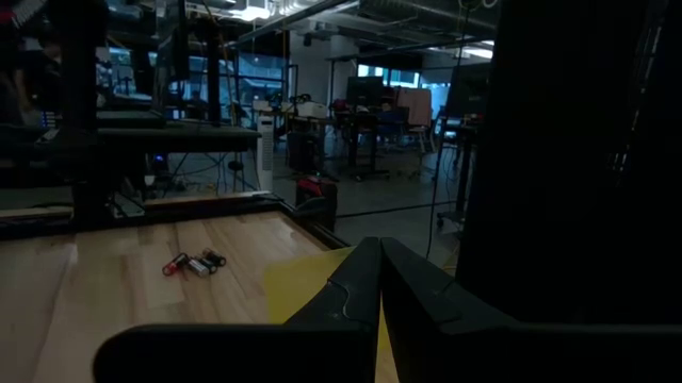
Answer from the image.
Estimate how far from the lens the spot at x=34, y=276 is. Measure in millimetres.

468 millimetres

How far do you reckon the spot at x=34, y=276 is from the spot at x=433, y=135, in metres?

5.357 metres

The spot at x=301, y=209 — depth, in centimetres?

74.0 centimetres

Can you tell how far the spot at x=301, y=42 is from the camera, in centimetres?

527.8 centimetres

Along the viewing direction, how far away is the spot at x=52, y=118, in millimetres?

582 millimetres

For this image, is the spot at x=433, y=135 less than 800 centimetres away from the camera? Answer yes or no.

yes

